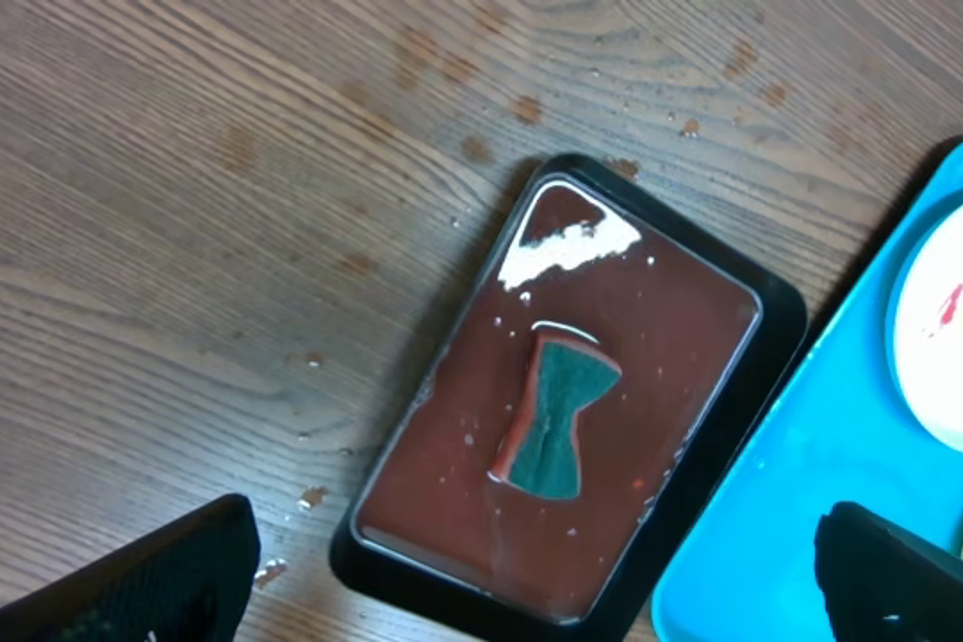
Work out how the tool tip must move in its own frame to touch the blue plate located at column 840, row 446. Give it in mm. 210 mm to the right / 182 mm down / 253 mm forward.
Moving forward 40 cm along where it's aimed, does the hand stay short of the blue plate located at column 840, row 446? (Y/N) N.
